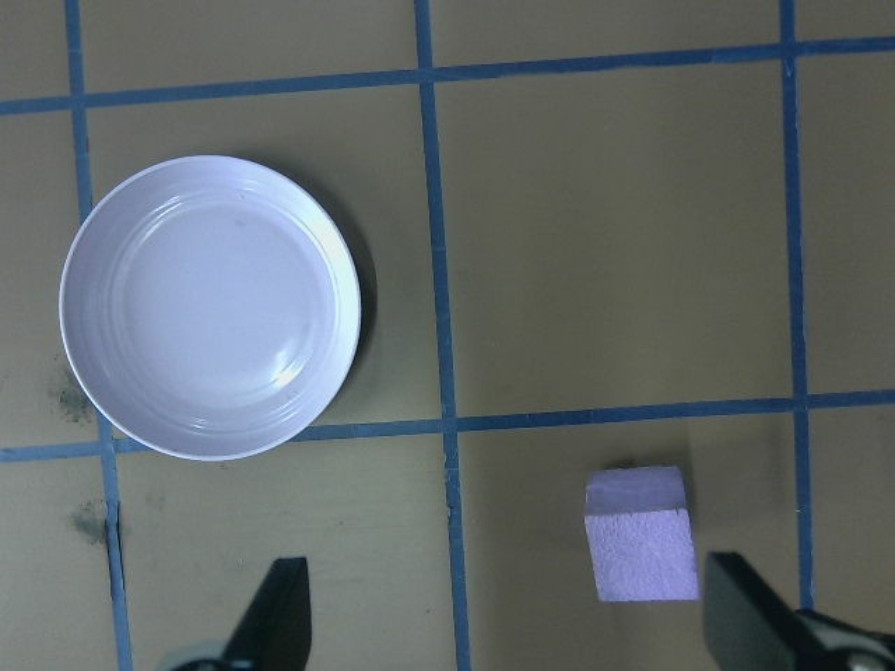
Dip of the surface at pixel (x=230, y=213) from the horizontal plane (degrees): 8
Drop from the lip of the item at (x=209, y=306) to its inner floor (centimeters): 2.3
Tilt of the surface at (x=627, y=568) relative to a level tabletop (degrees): 8
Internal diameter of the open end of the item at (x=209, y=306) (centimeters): 18.8
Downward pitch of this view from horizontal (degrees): 87
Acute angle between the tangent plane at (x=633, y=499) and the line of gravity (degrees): 8
